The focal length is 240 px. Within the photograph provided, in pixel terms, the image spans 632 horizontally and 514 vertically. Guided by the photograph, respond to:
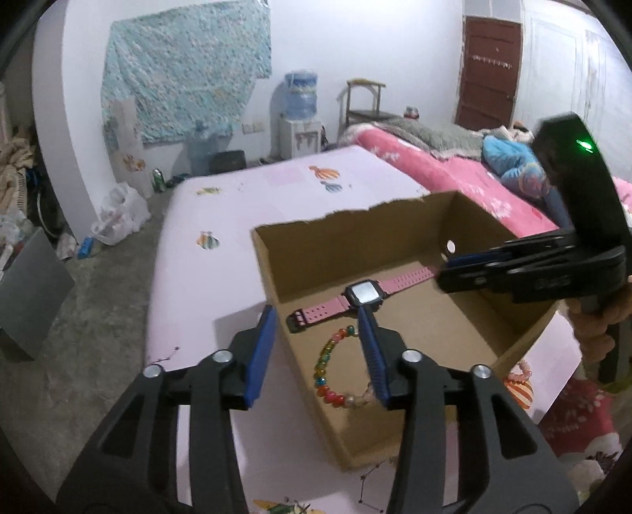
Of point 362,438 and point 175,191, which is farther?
point 175,191

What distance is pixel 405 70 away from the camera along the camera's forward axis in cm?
185.4

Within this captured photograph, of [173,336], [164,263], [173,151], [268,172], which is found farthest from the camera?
[173,151]

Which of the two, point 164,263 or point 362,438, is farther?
point 164,263

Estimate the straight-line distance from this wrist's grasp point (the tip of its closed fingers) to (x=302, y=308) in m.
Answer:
0.161

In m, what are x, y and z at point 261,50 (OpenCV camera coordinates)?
(-0.427, -1.529, 1.338)

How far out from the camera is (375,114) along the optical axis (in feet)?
6.177

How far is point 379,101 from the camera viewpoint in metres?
2.002

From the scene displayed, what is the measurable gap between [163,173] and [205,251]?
1722 mm

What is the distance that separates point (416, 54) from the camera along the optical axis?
176.0 cm

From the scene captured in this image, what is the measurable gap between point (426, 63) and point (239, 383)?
3013mm

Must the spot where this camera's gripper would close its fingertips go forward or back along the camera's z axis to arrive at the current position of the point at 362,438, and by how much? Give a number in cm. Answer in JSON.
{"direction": "forward", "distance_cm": 4.8}

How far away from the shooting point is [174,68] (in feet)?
3.738

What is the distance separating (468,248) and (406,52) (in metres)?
2.538

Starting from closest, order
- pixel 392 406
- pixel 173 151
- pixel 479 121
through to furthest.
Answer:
pixel 392 406 → pixel 173 151 → pixel 479 121

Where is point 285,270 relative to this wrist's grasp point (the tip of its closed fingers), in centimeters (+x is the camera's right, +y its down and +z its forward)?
(-3.7, -1.3, 14.9)

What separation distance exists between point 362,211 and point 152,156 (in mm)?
1915

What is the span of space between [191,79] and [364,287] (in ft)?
6.220

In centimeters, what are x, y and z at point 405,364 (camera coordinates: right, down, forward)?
(3.0, 3.8, 7.2)

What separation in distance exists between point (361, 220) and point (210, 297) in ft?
0.723

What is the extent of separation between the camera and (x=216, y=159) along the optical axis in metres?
1.503

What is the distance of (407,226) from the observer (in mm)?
321

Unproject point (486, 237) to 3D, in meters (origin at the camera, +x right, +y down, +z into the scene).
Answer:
(0.238, -0.021, 0.284)

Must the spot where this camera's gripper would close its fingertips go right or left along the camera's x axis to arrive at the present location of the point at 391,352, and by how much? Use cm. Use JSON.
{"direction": "right", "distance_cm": 2.8}

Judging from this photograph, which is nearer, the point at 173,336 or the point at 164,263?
the point at 173,336

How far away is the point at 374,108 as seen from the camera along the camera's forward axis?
79.54 inches

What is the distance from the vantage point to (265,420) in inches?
7.58
